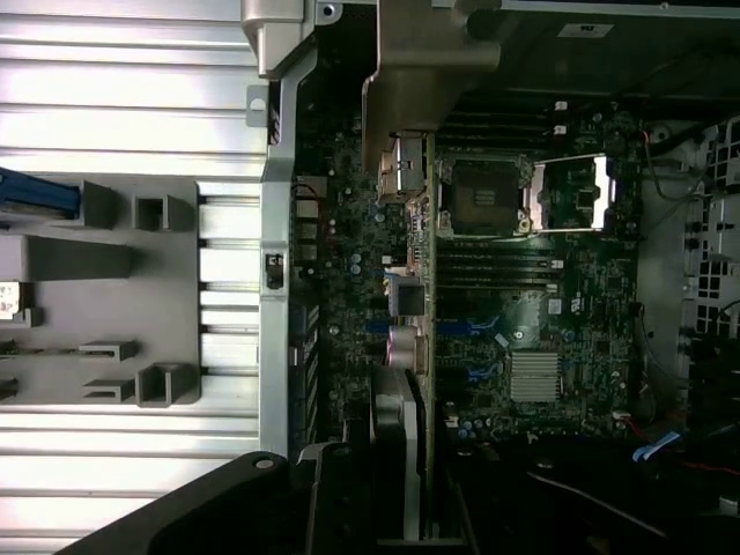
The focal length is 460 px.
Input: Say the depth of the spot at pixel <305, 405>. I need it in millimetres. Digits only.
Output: 311
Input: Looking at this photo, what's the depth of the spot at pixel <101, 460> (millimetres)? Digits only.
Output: 430
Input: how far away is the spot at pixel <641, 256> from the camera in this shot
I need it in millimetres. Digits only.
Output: 416
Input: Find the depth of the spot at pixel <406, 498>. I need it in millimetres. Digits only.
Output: 115
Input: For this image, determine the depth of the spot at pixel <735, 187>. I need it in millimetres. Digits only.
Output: 362
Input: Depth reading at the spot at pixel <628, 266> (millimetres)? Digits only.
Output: 410
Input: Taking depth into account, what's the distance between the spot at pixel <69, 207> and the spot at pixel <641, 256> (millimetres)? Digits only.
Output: 498
